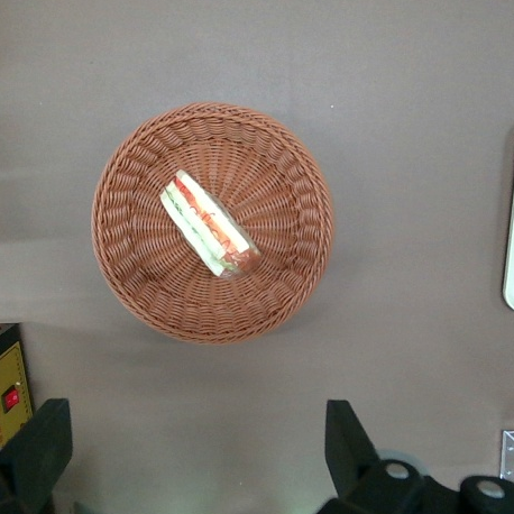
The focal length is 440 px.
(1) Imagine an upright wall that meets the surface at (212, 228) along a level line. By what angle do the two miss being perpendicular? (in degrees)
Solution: 42
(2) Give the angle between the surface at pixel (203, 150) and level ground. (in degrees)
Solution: 1
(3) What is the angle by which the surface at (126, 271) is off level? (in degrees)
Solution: 60
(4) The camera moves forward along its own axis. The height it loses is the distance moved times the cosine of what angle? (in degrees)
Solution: 12
